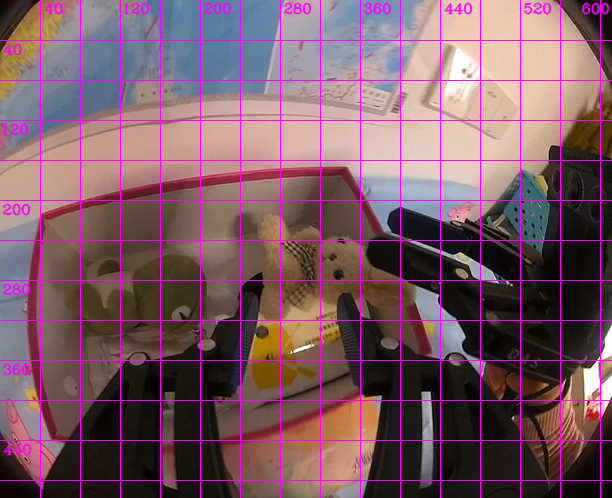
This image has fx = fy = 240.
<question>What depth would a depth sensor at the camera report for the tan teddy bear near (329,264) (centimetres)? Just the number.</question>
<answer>15.5</answer>
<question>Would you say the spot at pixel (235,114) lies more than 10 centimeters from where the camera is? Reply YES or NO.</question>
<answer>YES</answer>
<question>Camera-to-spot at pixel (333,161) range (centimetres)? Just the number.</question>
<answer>25.6</answer>
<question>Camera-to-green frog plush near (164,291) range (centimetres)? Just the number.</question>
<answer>15.2</answer>
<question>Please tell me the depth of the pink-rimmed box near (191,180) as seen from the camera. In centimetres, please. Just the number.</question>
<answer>15.8</answer>
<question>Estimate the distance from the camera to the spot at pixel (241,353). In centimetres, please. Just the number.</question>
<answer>8.0</answer>
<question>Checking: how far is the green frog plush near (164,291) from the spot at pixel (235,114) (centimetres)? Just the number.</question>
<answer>15.3</answer>
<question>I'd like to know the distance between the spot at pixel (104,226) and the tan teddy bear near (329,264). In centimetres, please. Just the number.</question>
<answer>18.9</answer>
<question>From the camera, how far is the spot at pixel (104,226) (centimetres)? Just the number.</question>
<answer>15.2</answer>
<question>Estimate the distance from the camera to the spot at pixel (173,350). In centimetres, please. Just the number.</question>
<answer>16.8</answer>
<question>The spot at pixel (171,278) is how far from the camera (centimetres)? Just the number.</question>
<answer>15.7</answer>
